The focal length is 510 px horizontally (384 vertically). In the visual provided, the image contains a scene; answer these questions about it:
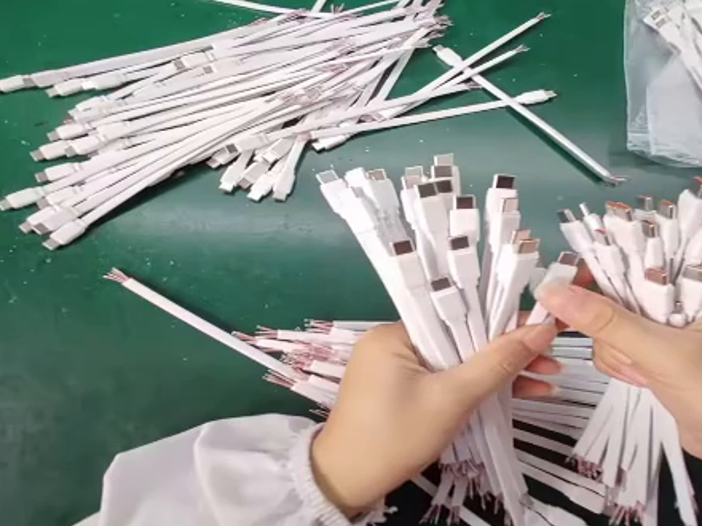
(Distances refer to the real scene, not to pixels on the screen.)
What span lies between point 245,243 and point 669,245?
0.766 feet

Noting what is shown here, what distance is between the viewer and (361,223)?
0.20 meters

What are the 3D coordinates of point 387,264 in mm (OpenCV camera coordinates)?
(15, 1, 191)

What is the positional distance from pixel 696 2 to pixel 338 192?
0.37 metres

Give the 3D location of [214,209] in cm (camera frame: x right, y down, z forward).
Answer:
(-8.6, -4.5, 33.3)

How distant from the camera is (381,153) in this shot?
349 millimetres

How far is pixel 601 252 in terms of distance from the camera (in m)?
0.19

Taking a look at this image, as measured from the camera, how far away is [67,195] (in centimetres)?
33.1

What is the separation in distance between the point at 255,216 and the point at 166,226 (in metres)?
0.06

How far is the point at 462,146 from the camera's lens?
1.144 ft

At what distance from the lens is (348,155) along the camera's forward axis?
0.35m

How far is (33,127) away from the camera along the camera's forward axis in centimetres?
35.7

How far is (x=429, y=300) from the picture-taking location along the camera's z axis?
190 mm

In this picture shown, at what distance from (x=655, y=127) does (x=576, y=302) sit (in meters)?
0.25

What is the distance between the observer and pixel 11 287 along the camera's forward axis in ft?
1.04

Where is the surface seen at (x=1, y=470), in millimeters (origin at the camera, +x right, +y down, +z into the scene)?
(-180, 143, 275)
